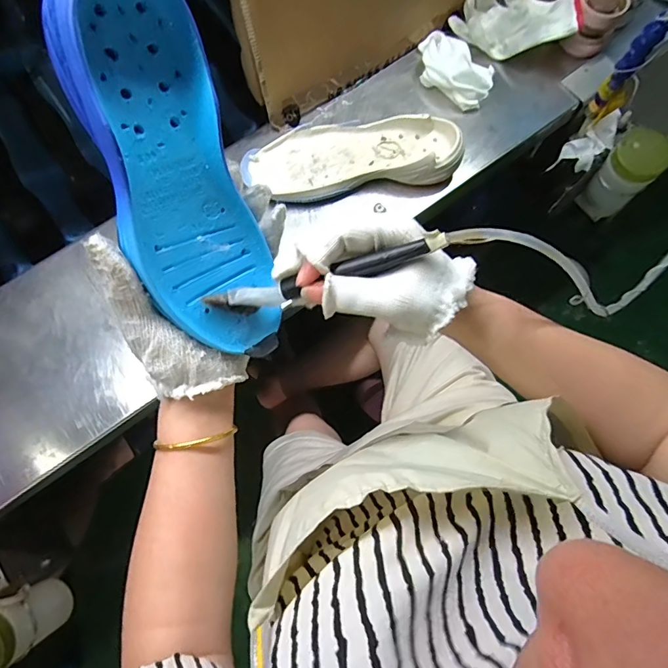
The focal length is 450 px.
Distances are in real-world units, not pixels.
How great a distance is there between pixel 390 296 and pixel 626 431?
0.650 ft

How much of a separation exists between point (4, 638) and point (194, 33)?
650 mm

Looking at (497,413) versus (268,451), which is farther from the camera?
(268,451)

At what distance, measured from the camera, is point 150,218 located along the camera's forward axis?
28.2cm

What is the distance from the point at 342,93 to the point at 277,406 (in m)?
0.60

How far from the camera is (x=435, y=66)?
625mm

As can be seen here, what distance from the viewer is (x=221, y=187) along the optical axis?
299 mm

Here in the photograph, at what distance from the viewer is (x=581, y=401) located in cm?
32.2

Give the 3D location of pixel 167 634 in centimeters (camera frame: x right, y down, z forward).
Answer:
(-10.6, 19.2, 28.8)

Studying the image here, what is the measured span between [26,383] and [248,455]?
0.54 m

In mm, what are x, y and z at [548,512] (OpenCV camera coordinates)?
(116, 96, 243)

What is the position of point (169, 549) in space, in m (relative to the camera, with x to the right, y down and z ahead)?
(-0.111, 0.145, 0.304)

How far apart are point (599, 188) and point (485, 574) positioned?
2.306ft

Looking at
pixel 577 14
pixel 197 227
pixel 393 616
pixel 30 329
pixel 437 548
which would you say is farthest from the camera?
pixel 577 14

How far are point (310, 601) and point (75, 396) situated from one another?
444mm

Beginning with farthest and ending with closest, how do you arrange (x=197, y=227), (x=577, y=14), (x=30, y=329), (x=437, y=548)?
(x=577, y=14) > (x=30, y=329) > (x=197, y=227) > (x=437, y=548)

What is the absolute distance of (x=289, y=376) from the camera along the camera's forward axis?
96.0cm

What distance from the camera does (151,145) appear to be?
26.9 cm

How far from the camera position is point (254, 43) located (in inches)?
19.67

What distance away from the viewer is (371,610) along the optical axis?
18.7 centimetres

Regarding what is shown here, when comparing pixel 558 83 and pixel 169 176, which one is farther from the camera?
pixel 558 83

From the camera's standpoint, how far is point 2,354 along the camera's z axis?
549 mm

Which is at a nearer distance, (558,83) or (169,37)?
(169,37)
